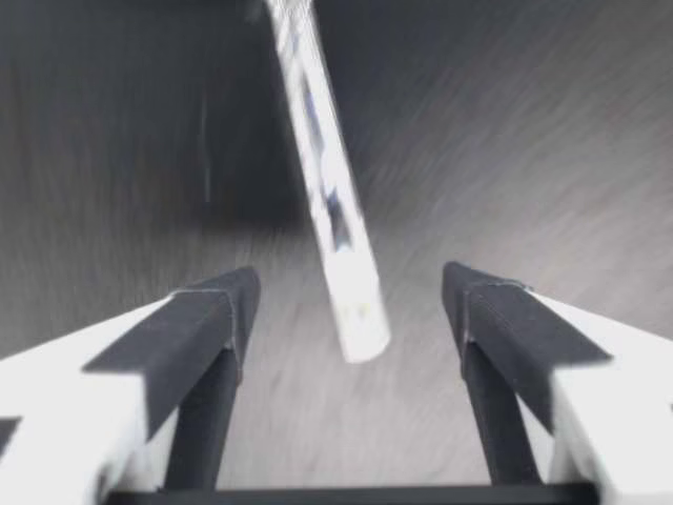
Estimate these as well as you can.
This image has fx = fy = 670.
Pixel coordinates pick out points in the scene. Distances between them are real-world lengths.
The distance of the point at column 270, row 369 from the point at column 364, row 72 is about four inches.
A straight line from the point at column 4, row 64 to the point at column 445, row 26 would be five inches long.
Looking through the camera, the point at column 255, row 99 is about eight inches away.
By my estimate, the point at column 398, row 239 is nine inches from the camera.
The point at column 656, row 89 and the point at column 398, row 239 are four inches apart.
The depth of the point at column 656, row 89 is eight inches.
